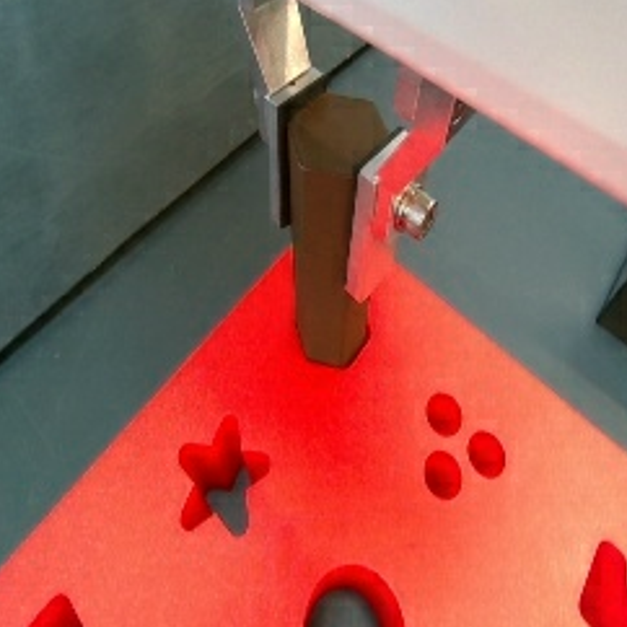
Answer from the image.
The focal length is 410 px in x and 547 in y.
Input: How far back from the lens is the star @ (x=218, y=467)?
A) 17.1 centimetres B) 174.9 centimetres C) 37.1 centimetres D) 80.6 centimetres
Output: A
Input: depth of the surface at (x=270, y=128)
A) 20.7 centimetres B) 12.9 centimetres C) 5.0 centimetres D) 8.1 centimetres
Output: B
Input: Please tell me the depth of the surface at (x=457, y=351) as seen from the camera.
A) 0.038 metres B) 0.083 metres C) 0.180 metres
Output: C
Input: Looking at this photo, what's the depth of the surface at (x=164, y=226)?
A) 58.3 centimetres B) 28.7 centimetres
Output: B
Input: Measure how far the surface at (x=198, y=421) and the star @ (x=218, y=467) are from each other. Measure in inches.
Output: 0.7 inches
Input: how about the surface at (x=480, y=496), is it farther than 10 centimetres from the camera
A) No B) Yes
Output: B
